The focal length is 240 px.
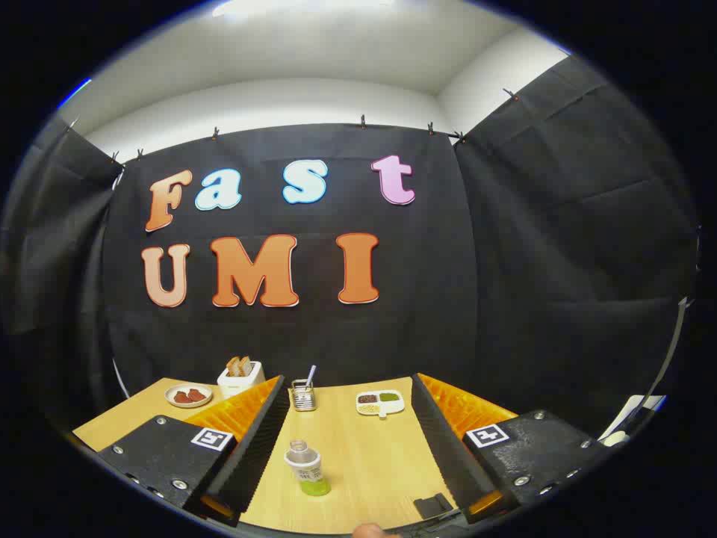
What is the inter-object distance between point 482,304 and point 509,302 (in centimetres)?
14.7

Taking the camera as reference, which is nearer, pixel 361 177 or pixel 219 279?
pixel 219 279

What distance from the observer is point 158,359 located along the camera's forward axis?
0.80m

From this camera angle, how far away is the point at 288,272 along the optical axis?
89.3 cm

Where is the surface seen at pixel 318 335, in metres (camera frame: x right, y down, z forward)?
(-0.151, 0.290, 0.887)

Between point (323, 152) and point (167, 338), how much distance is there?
1.22 meters

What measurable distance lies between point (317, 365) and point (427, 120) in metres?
1.71

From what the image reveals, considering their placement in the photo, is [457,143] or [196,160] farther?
[457,143]

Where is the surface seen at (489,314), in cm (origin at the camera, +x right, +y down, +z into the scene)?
(57.1, 22.2, 93.9)

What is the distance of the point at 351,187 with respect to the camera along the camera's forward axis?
99.3cm

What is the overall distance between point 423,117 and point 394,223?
1004 mm

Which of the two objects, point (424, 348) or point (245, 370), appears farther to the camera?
point (424, 348)

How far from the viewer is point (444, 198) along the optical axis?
41.12 inches

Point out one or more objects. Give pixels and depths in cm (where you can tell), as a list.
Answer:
- utensil [304, 396]: 67.6 cm
- small clear bottle [306, 468]
- white divided dish [380, 403]: 68.2 cm
- wooden table [373, 471]

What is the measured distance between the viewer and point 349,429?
549 millimetres

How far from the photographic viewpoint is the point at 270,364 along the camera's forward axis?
0.85 metres

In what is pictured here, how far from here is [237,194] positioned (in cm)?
92.8

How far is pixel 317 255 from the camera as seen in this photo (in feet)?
3.02
